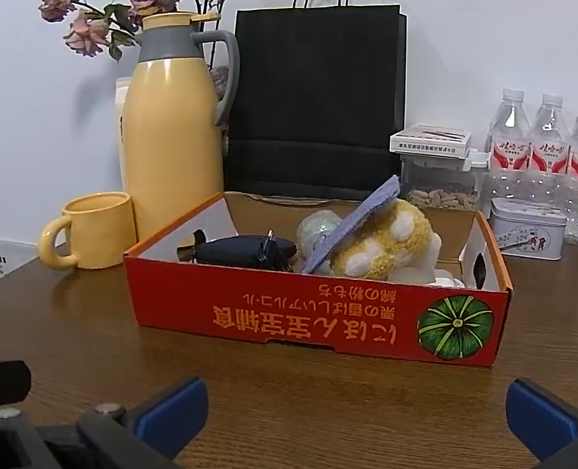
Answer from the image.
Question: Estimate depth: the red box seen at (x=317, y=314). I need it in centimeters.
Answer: 35.4 cm

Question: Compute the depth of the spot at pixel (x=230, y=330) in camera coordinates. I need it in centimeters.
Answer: 38.3 cm

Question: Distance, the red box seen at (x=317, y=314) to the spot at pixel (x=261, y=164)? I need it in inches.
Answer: 14.7 in

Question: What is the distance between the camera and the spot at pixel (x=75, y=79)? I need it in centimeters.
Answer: 89.4 cm

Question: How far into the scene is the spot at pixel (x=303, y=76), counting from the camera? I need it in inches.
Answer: 24.6 in

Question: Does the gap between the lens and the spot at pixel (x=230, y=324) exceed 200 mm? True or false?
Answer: true

